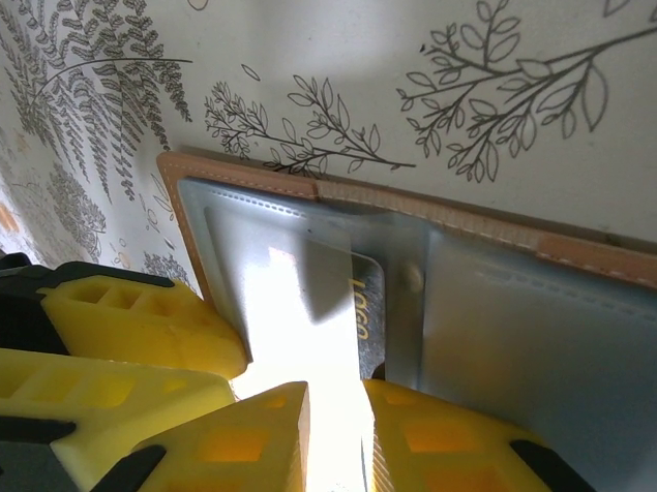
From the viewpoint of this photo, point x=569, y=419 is 2.7 in away.
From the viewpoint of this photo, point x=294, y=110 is 3.3 in away.
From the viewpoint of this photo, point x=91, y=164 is 6.7 in away.
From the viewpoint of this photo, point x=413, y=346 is 3.4 in away.
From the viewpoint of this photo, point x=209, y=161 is 4.2 in away.
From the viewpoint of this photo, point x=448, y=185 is 2.7 in away.
